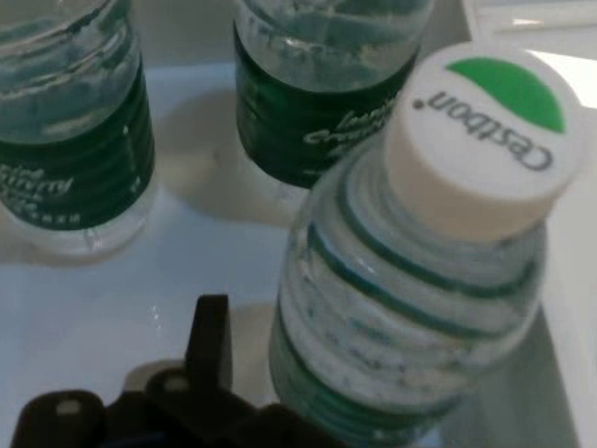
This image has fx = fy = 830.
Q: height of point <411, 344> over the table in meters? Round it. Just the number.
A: 0.13
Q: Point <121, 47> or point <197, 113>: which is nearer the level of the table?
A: point <197, 113>
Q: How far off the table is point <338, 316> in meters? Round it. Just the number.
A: 0.13
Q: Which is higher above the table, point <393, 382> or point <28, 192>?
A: point <393, 382>
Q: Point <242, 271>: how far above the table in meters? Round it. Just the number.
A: 0.00
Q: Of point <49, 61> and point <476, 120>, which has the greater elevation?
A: point <476, 120>
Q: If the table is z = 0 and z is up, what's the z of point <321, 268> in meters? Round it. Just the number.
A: 0.14
